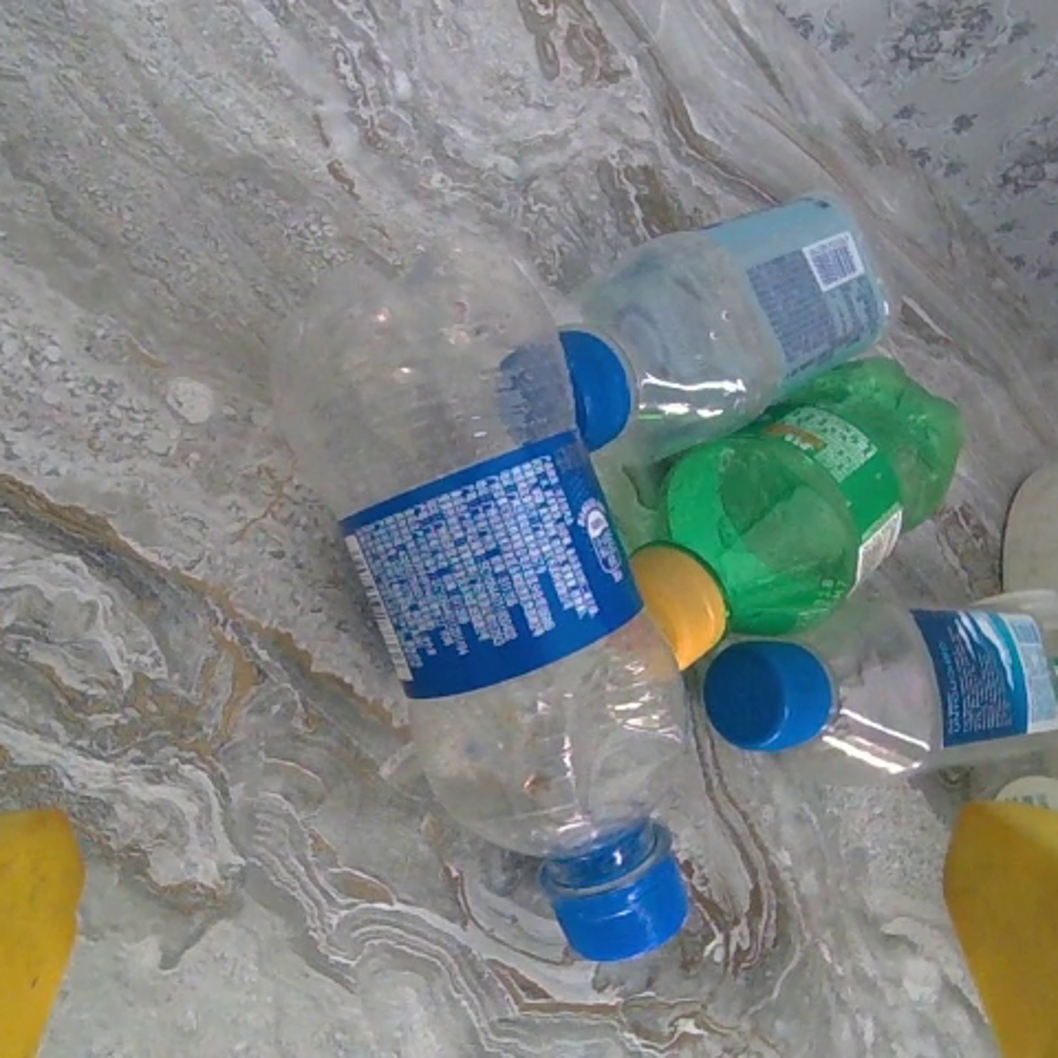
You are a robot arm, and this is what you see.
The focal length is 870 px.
Operator: Which side of the image has the green bottle seen at (794, 497) in it, left or right?
Robot: Right
Operator: If you extend the line from the blue-label bottle seen at (497, 640) through the green bottle seen at (794, 497) beyond the green bottle seen at (794, 497), does it keep heading right or left horizontally?
Robot: Right
